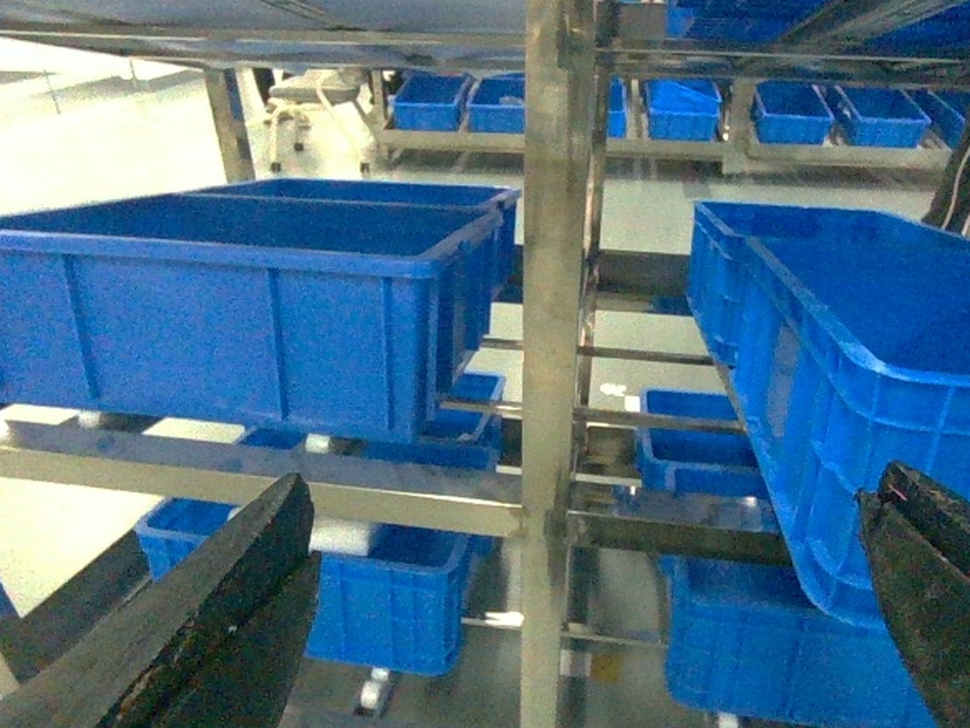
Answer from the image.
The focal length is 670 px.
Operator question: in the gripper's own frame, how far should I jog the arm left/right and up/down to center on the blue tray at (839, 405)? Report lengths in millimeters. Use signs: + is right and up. [179, -169]
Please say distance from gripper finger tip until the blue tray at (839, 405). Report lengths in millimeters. 357
